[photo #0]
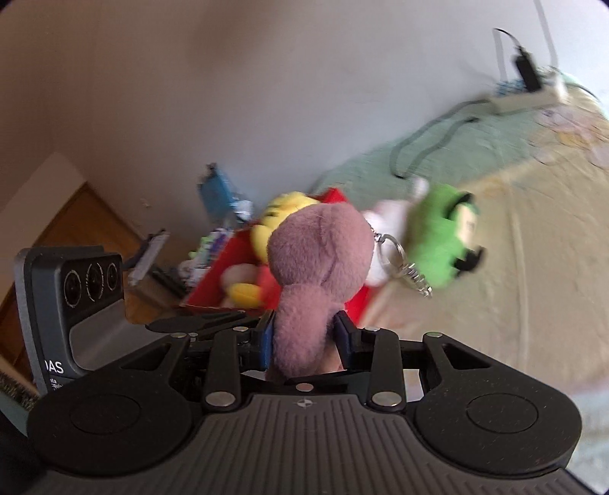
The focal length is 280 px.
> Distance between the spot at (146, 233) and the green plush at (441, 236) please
~102.8 inches
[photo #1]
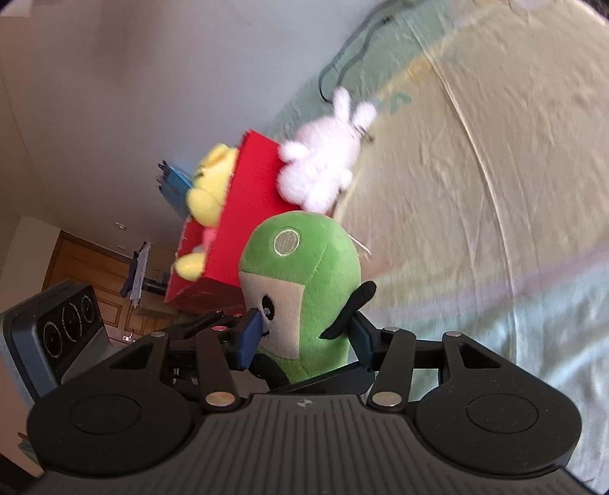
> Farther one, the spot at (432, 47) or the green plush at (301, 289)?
It's the spot at (432, 47).
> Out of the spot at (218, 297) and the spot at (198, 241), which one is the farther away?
The spot at (198, 241) is deeper.
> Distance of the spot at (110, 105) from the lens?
Maybe 29.7 inches.
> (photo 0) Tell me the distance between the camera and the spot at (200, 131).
Roughly 39.9 inches.
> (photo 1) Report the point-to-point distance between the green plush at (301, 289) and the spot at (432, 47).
Approximately 13.9 inches.
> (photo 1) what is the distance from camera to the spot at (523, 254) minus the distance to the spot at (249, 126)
I'd say -27.8 inches.
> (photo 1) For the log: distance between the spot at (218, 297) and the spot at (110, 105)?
It's about 37.1 inches.
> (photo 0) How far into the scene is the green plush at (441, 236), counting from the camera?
Somewhere near 10.5 inches.
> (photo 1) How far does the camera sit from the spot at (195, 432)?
Roughly 1.7 inches.
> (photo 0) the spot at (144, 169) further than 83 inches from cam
No
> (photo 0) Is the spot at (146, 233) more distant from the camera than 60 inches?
Yes
